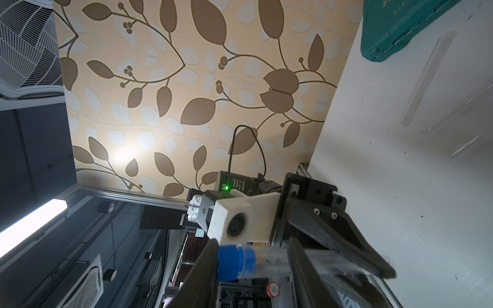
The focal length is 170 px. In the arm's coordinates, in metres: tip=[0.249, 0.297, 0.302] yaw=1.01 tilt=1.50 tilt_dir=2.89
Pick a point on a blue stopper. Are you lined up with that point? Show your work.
Blue stopper: at (234, 262)
Spot straight below the gripper: (251, 249)
Offset right in the picture ≈ 0.003 m
Offset up in the picture ≈ -0.008 m
Picture right, in the arm's axes = (cos(yaw), sin(yaw)) = (cos(1.01), sin(1.01)) = (0.532, 0.847)
Picture up, in the arm's axes = (-sin(yaw), cos(yaw)) = (-0.847, 0.532)
Move = offset right * picture right + offset up * picture up = 0.003 * (0.532, 0.847) + (-0.008) * (-0.847, 0.532) = (0.008, -0.002) m
Target = tip + move = (0.249, 0.297) + (0.008, -0.002) = (0.257, 0.295) m
Length of the move = sqrt(0.008^2 + (-0.002)^2) = 0.008 m
Lined up (within 0.02 m)? 0.008 < 0.02, so yes
